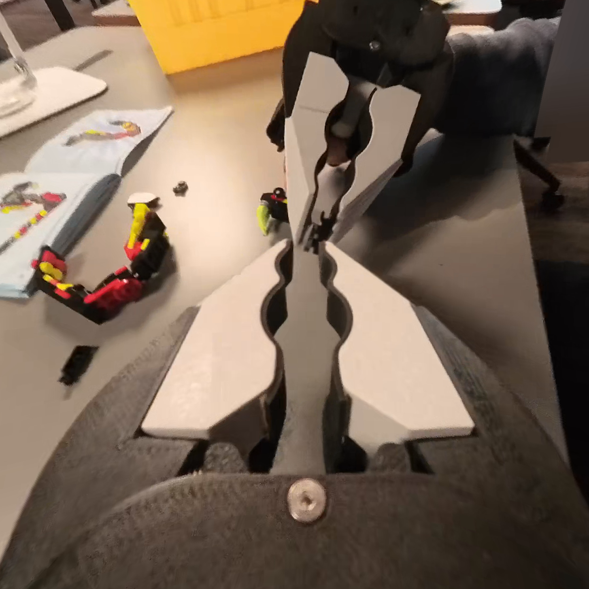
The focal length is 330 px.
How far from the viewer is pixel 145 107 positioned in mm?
392

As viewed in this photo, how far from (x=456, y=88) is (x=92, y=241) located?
30.4cm

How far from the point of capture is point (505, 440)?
0.062m

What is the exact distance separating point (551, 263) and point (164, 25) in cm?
53.0

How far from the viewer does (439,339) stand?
0.084m

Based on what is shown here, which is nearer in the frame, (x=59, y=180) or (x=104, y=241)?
(x=104, y=241)

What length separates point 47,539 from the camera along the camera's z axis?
53 millimetres

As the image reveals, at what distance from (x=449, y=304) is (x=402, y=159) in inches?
3.48

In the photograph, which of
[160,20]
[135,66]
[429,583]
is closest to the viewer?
[429,583]

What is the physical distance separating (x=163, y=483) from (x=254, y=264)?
0.073m

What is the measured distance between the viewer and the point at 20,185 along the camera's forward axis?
28.8 centimetres

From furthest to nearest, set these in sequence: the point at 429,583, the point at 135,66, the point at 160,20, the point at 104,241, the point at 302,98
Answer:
the point at 135,66 > the point at 160,20 > the point at 104,241 > the point at 302,98 > the point at 429,583

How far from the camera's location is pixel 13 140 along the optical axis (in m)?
0.372

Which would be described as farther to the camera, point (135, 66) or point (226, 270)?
point (135, 66)

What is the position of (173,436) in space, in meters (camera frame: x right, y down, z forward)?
(-0.023, 0.027, 0.066)

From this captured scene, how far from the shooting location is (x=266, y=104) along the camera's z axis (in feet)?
1.199

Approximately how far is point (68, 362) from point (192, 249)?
10.1 cm

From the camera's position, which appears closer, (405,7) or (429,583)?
(429,583)

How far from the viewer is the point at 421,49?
168 mm

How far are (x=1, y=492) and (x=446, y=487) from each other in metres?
0.202

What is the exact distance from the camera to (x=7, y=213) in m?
0.271

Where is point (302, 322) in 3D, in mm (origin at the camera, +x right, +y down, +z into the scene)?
(5, 16, 196)

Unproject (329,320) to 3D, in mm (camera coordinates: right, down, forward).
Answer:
(13, 9, 116)
